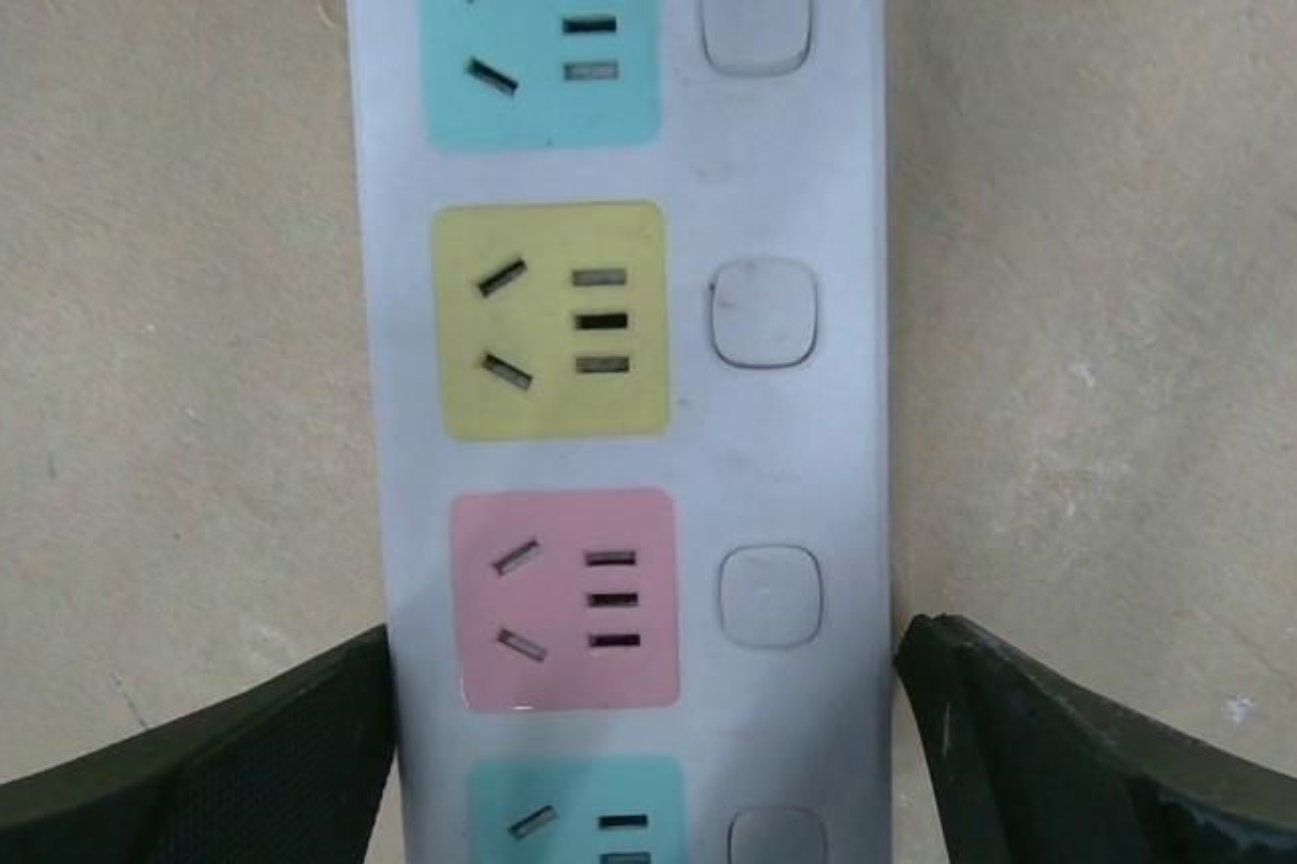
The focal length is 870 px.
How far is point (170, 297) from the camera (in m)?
0.157
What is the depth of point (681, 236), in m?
0.122
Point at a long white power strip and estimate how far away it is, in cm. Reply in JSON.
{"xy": [625, 146], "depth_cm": 12.1}
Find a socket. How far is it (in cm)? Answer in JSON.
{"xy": [577, 820], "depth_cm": 12.8}
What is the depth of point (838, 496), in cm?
12.6
